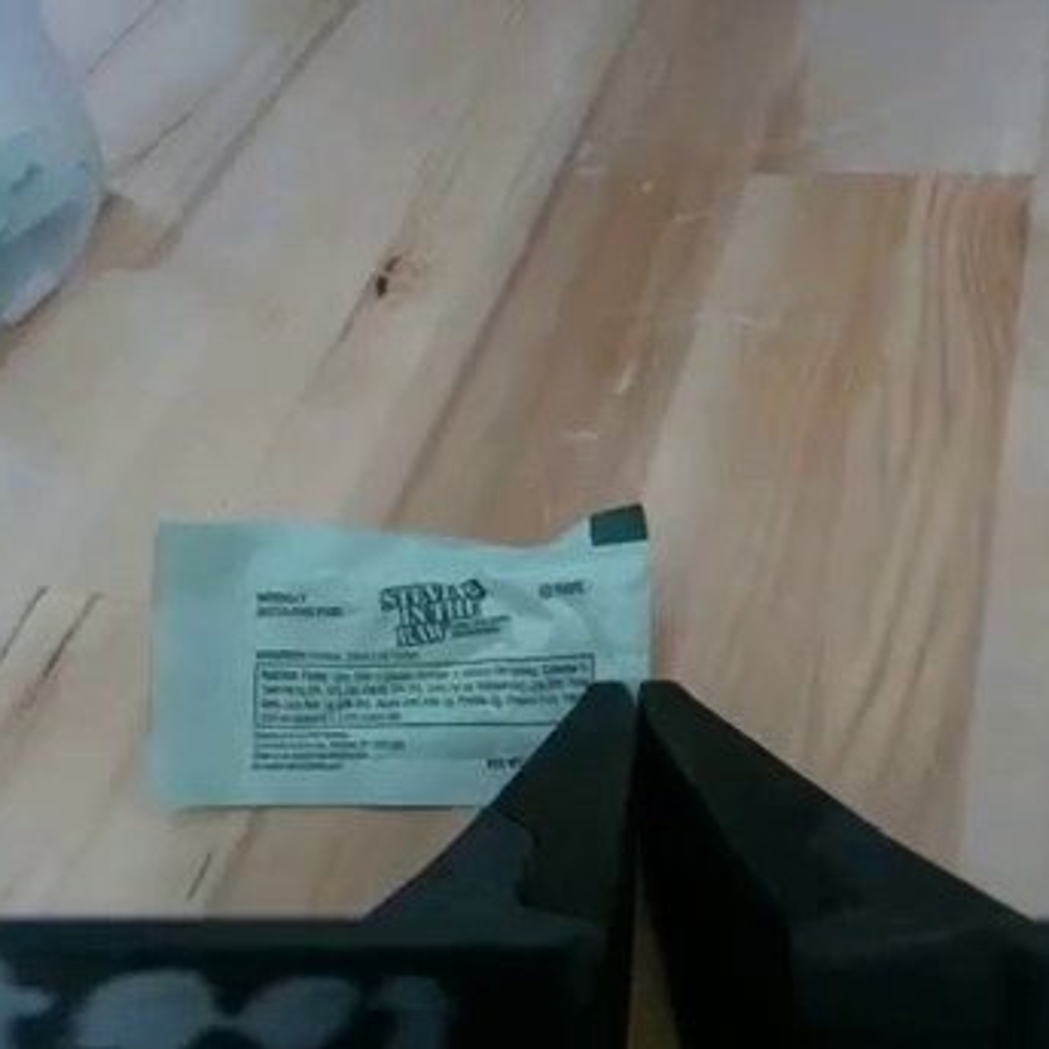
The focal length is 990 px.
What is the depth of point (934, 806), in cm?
10.1
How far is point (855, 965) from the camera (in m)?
0.053
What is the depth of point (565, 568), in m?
0.119
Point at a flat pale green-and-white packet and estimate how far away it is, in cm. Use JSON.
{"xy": [385, 660], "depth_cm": 12.0}
